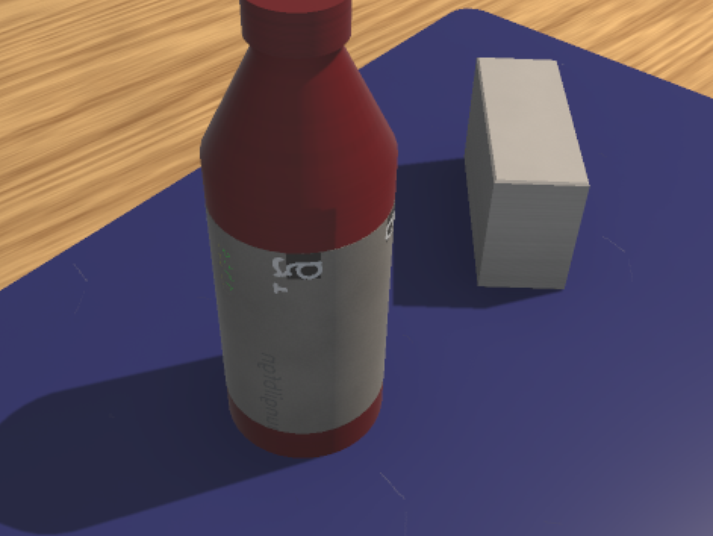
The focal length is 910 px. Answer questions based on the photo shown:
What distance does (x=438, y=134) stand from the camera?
0.490m

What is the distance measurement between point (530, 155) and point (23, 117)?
280 mm

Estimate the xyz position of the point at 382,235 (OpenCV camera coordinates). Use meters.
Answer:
(0.008, -0.010, 0.280)

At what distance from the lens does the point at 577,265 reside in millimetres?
415

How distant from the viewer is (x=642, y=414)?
0.352m

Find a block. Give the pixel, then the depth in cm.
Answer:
(523, 174), 36.5 cm

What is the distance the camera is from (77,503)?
31.9 centimetres

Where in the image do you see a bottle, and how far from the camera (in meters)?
(300,218), 0.257 meters

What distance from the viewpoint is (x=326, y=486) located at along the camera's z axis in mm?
326

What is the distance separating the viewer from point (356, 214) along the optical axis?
26.3cm

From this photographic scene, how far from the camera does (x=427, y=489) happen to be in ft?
1.067

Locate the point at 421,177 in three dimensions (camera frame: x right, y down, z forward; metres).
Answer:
(0.033, -0.046, 0.461)

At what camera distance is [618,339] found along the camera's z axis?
0.381m

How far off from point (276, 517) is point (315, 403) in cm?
4.2
